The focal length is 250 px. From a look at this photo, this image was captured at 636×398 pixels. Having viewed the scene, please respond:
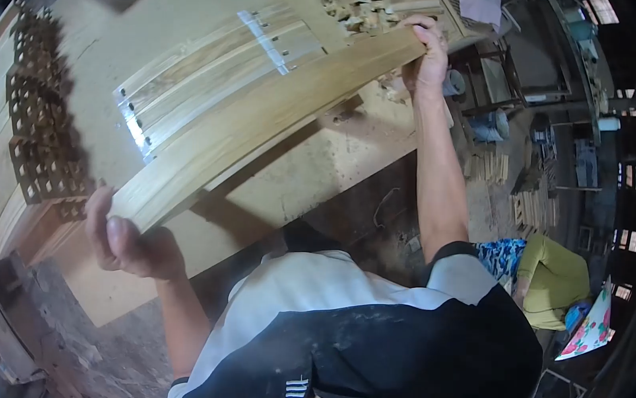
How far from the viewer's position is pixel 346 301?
10.60 inches

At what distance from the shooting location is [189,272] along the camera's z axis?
47.0cm

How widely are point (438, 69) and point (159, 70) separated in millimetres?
497

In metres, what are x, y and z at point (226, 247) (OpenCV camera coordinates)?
(-0.196, 0.103, 0.492)

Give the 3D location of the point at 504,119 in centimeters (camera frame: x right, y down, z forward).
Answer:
(173.1, -73.1, 168.1)

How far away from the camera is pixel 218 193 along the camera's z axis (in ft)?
1.572

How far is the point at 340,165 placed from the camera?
565mm

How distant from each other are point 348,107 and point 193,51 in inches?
15.01

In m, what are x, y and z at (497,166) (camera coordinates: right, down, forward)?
(1.601, -0.292, 1.736)

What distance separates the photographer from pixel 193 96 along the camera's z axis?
1.325ft

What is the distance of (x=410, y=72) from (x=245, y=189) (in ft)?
1.267

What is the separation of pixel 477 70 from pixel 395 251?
203.0 centimetres

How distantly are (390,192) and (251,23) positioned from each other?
4.104 feet

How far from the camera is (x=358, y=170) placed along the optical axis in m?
0.581

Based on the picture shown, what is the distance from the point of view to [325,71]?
22.3cm

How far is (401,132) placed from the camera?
24.25 inches

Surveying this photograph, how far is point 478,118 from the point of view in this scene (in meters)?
1.862
